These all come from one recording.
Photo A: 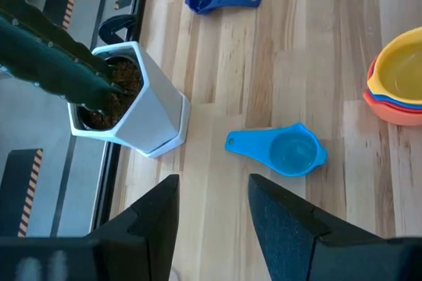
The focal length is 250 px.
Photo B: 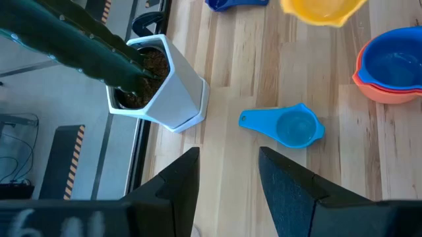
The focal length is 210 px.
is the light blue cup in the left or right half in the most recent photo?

right

